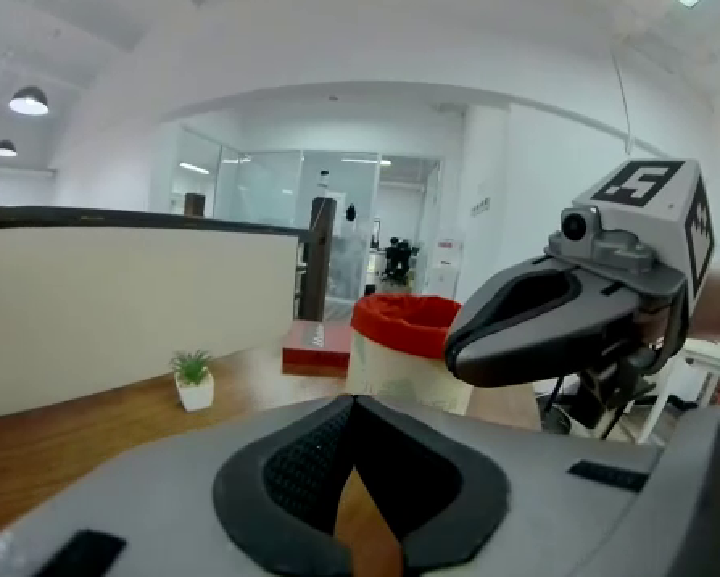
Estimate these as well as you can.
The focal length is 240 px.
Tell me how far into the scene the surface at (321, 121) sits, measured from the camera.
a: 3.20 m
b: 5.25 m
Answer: a: 3.20 m
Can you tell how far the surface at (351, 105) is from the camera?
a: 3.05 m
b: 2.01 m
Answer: a: 3.05 m
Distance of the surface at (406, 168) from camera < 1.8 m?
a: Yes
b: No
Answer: b: No
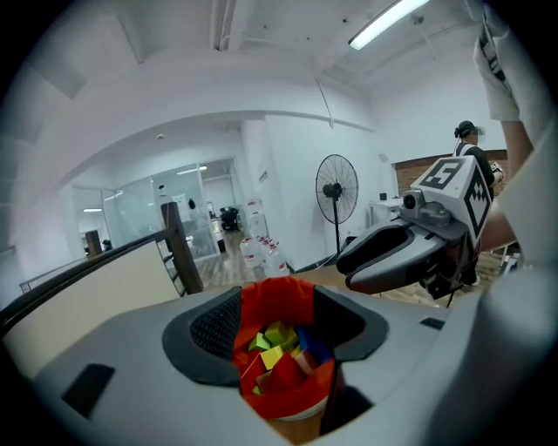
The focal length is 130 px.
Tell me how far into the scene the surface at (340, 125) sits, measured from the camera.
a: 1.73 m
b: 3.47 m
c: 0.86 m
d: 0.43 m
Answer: a: 1.73 m
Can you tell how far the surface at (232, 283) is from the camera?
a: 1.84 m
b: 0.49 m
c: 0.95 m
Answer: a: 1.84 m
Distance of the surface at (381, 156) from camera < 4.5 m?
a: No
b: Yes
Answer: b: Yes
